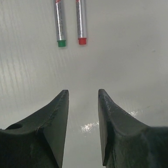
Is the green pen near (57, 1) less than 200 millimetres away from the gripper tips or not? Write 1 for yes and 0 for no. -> 1
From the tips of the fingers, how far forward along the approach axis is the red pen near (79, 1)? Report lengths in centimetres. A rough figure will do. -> Something like 11 centimetres.
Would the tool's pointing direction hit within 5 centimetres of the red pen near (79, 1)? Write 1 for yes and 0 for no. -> 1
